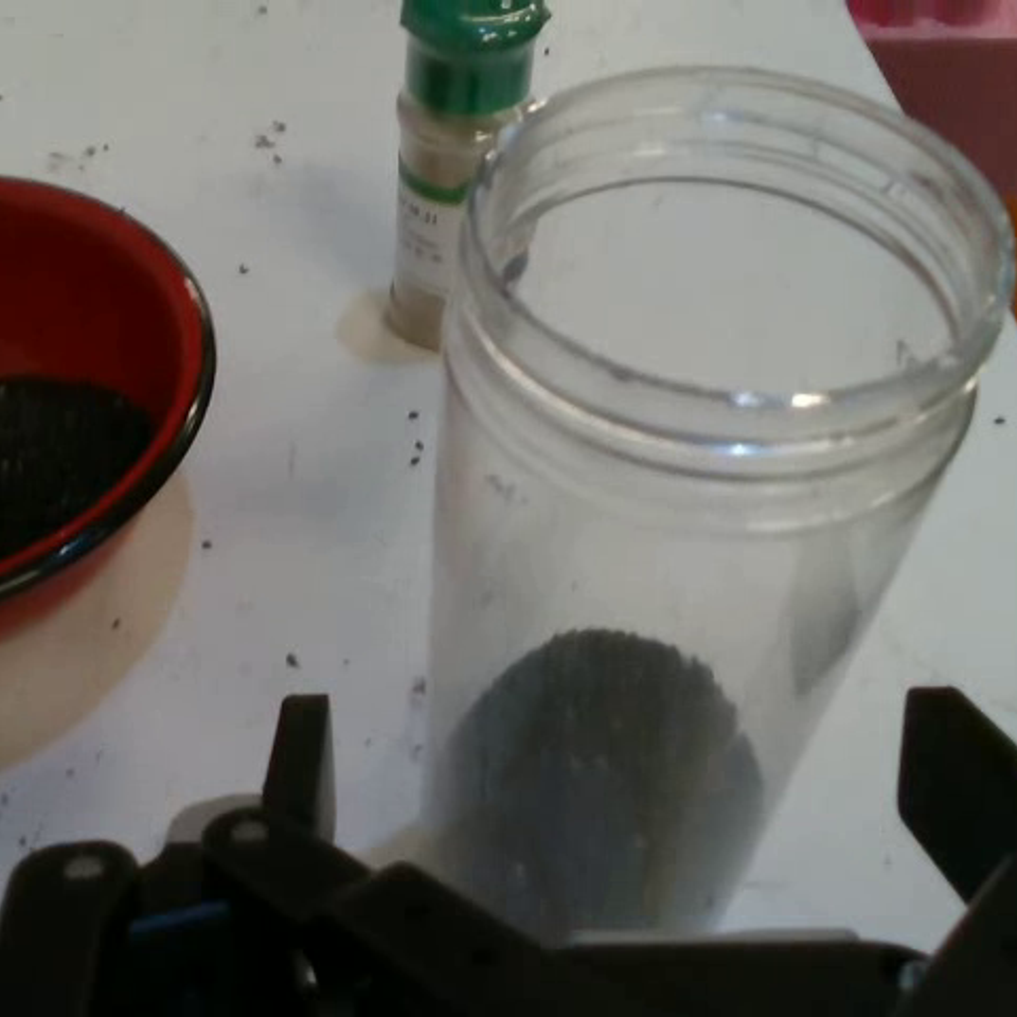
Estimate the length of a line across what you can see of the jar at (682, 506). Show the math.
Real size ≈ 6.0 cm
Edge pixels: (443, 400), (883, 595)
Apparent size = √((883 − 443)² + (595 − 400)²) = 481 px
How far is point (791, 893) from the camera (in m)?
0.279
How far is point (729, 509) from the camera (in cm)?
13.5
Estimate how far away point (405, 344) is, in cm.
39.7
